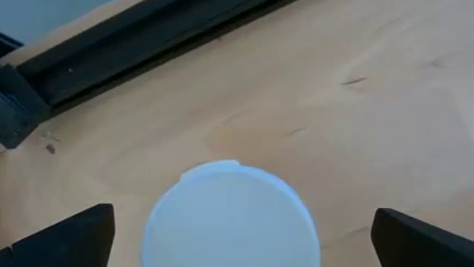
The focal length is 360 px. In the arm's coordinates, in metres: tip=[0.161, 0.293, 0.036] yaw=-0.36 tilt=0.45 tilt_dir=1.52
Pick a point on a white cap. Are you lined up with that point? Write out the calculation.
White cap: pixel (232, 243)
Where the gripper would land: (245, 225)
Gap right in the image ≈ -0.001 m
Gap up in the image ≈ -0.003 m
Image right, in the arm's axes = (cos(yaw), sin(yaw)) = (cos(-0.36), sin(-0.36)) = (0.936, -0.352)
Image up, in the arm's axes = (-sin(yaw), cos(yaw)) = (0.352, 0.936)
Move = gap right × image right + gap up × image up = -0.001 × (0.936, -0.352) + (-0.003) × (0.352, 0.936) = (-0.002, -0.002) m
New position = tip + move = (0.161, 0.293) + (-0.002, -0.002) = (0.159, 0.291) m
Distance to move = √((-0.002)² + (-0.002)²) = 0.003 m
Lined up (within 0.02 m)? 0.003 < 0.02, so yes
